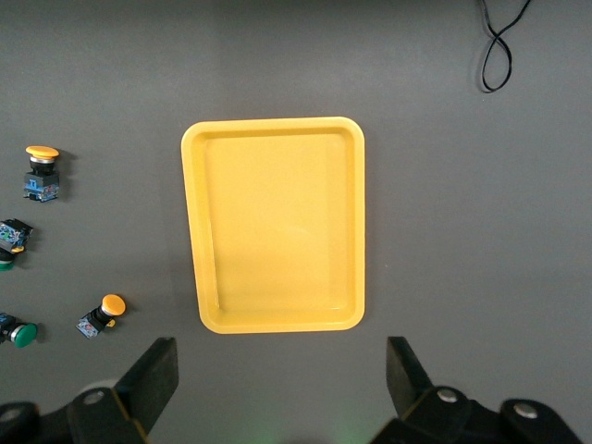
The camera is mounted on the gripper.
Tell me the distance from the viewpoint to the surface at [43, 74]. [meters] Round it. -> 0.52 m, roughly.
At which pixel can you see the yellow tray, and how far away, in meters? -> [277, 222], 0.57 m
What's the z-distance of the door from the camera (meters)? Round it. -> I can't find the door in this picture.
